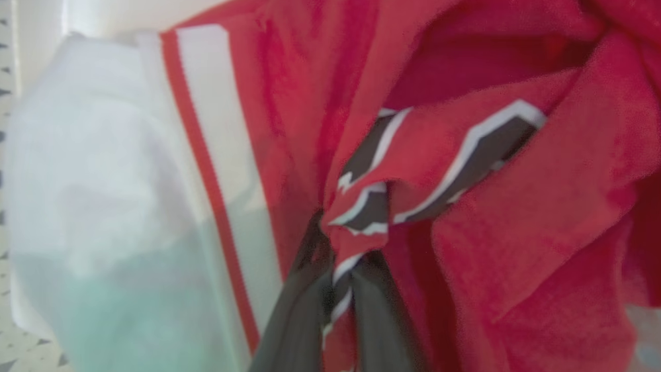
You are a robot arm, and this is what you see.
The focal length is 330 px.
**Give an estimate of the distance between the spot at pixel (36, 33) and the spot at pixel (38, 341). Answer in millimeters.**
Approx. 112 millimeters

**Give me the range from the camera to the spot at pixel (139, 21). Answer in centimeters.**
Approx. 10.5 centimeters

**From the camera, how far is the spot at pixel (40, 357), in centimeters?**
Approx. 12.3 centimeters

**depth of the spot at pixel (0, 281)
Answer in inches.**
Approx. 4.6 inches

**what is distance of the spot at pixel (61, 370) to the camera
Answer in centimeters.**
Approx. 12.5 centimeters

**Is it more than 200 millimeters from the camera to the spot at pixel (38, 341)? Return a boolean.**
False

